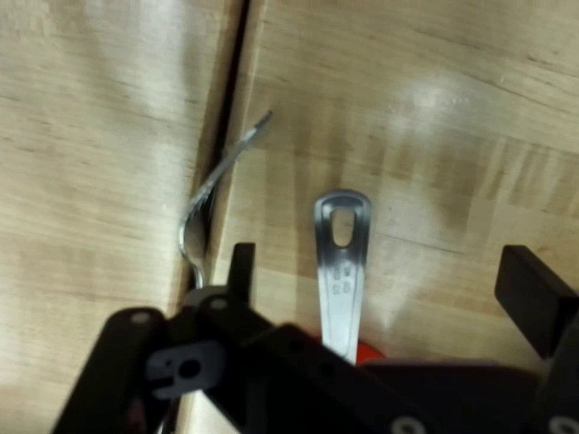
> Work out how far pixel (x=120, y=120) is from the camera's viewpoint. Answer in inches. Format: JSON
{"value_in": 6.7}
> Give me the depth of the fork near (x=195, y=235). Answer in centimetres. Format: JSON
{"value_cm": 18.6}
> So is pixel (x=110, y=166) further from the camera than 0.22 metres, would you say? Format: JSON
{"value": false}
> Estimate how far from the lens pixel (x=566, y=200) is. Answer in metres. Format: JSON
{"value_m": 0.179}
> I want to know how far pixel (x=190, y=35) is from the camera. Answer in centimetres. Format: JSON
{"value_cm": 15.8}
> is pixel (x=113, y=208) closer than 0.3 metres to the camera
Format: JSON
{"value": true}
